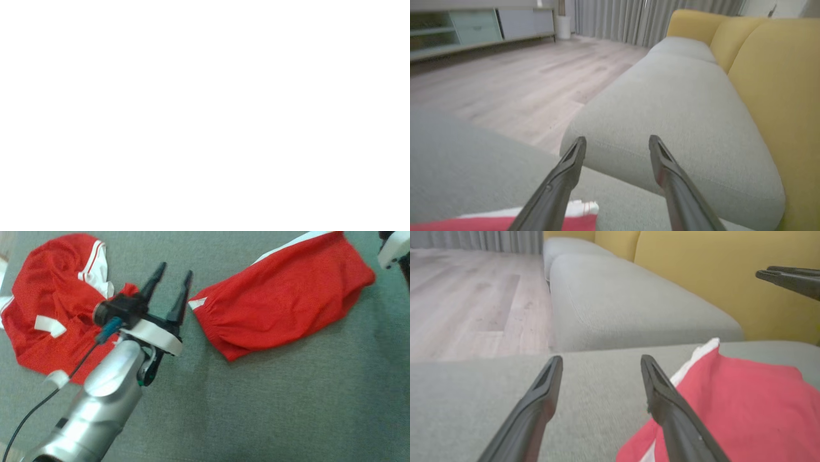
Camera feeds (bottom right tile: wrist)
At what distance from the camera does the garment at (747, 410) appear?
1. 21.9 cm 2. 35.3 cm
1. 21.9 cm
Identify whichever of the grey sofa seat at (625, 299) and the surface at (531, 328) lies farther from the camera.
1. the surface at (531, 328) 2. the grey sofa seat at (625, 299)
1. the surface at (531, 328)
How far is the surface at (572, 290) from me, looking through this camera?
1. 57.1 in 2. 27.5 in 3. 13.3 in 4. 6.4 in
2. 27.5 in
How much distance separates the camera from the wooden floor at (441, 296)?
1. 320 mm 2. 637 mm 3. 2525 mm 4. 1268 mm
4. 1268 mm
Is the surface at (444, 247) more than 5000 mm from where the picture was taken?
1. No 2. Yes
1. No
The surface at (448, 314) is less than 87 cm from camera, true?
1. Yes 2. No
2. No
